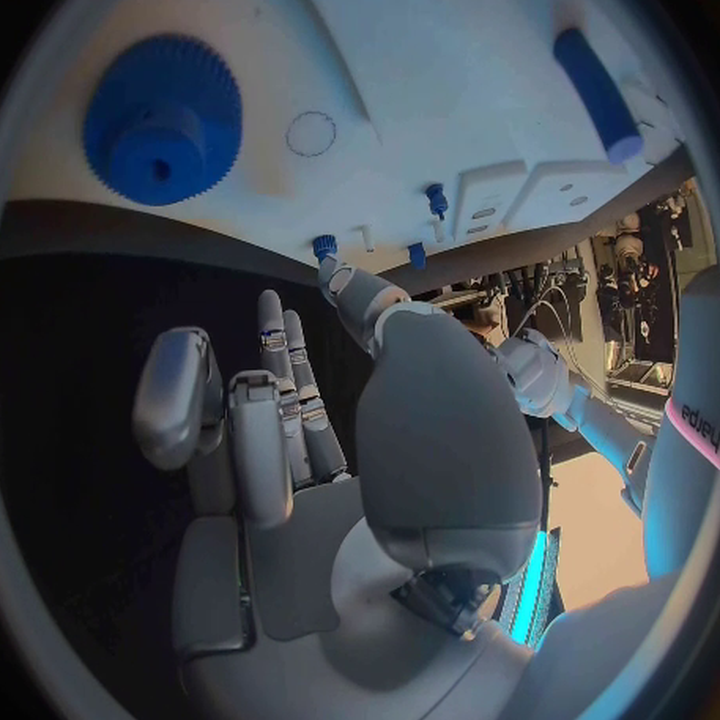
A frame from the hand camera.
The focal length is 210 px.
**Question:** How far are point column 271, row 153 and point column 517, row 186 from each other?
Options: 186 mm | 55 mm | 101 mm | 344 mm
**Answer:** 186 mm

**Question:** Less than 90 mm from the camera: is that where point column 336, row 222 is?
Options: No | Yes
**Answer:** No

**Question:** Looking at this photo, what's the depth of point column 517, row 186?
Options: 58 mm | 128 mm
**Answer:** 128 mm

**Question:** If I'm looking through this camera, how far away is point column 271, row 153?
Options: 80 mm | 42 mm
**Answer:** 80 mm

**Question:** Compute the depth of point column 400, row 237 in camera coordinates.
Options: 417 mm | 220 mm
**Answer:** 220 mm

**Question:** What depth does the camera see point column 456, row 183 at?
Options: 228 mm | 81 mm | 383 mm | 136 mm
**Answer:** 136 mm

**Question:** What is the true 3D distance from point column 308, row 211 to point column 336, row 222?
Options: 16 mm | 32 mm
**Answer:** 32 mm

**Question:** Check whether the distance from the camera to point column 270, row 233 exceeds 90 mm.
Options: No | Yes
**Answer:** Yes

